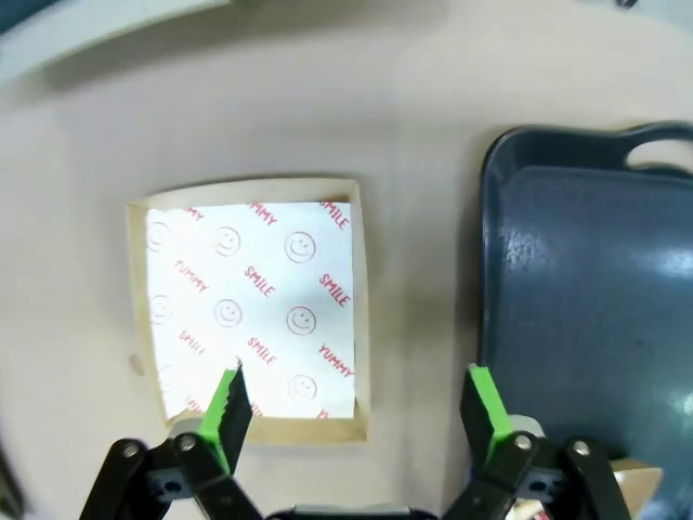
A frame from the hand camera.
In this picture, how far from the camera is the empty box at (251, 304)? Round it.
I'd estimate 22cm.
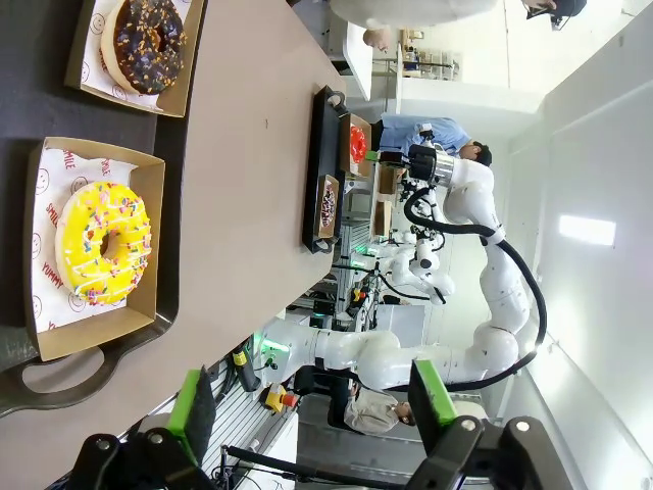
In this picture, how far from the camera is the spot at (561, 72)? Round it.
I'd estimate 319cm.
